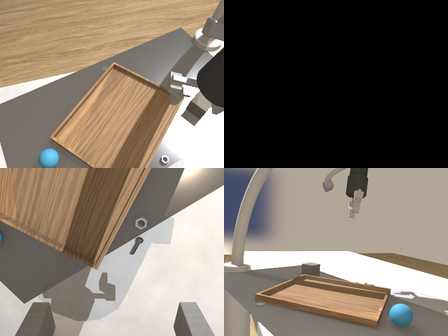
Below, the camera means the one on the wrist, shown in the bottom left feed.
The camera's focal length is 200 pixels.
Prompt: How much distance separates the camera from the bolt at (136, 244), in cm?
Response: 30.1 cm

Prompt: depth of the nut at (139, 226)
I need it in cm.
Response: 28.9 cm

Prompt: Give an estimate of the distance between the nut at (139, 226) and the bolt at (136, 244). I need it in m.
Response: 0.030 m

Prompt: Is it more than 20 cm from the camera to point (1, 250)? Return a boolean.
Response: True

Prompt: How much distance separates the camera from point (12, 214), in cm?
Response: 32.6 cm

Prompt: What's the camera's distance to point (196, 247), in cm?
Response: 29.2 cm

